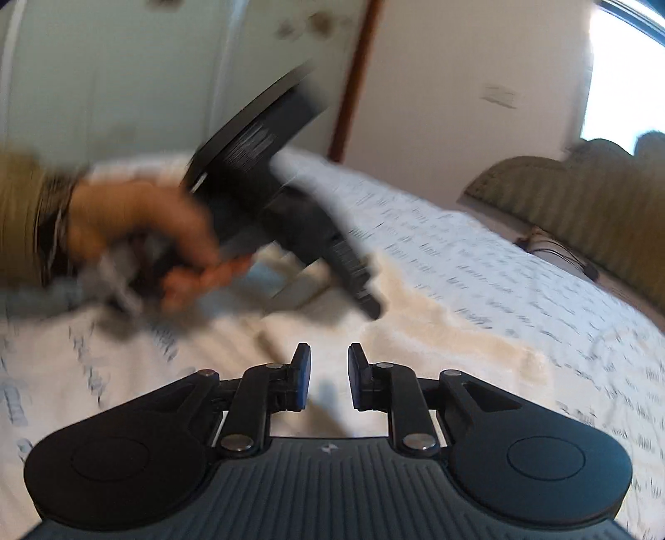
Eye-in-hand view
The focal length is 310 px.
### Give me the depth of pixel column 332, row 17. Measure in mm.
In this image, the depth of pixel column 332, row 17 is roughly 1148 mm.

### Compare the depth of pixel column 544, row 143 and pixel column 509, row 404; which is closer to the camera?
Comparing pixel column 544, row 143 with pixel column 509, row 404, the nearer to the camera is pixel column 509, row 404.

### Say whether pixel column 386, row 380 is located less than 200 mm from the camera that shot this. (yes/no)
Yes.

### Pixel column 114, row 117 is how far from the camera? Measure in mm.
From the viewpoint of this photo, pixel column 114, row 117 is 696 mm away.

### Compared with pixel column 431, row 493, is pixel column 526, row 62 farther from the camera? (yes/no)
Yes.

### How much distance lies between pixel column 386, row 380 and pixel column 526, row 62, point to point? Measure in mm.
Going straight from pixel column 386, row 380 to pixel column 526, row 62 covers 1661 mm.

